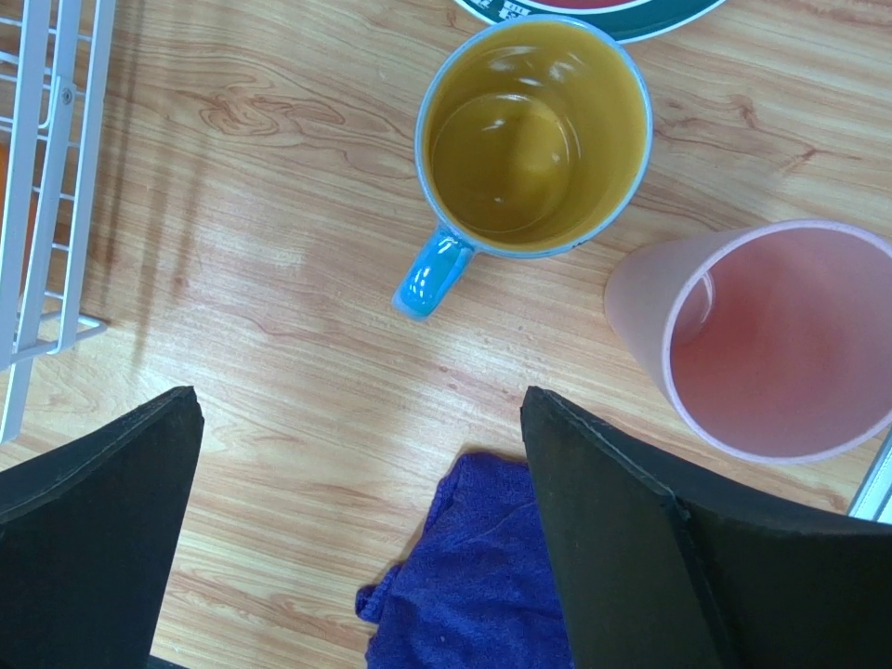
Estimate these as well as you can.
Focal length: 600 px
**Question:** If y grows downward from the top of the photo, does the pink cup at [767, 317] have a smaller y than the mug at [537, 122]? Format: JSON
**Answer:** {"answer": "no"}

**Question:** Once the image is turned upside down by a half-turn rotation, is the mug at [537, 122] on the left or right of the pink cup at [767, 317]? Format: JSON
**Answer:** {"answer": "right"}

**Question:** A person stands in front of the camera, facing it. Which of their hands, left or right, is nearer to the pink cup at [767, 317]? Format: JSON
**Answer:** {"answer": "left"}

